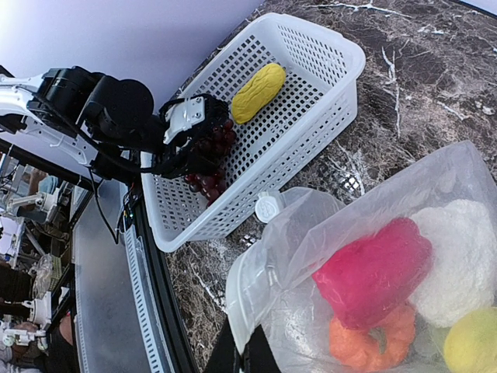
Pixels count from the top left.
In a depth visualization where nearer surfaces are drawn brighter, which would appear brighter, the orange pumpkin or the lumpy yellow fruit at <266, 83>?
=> The orange pumpkin
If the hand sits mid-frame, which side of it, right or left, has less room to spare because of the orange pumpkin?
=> Right
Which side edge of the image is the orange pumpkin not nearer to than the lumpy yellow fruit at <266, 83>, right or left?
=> Left
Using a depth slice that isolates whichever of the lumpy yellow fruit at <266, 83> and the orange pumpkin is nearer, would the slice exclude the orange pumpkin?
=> No
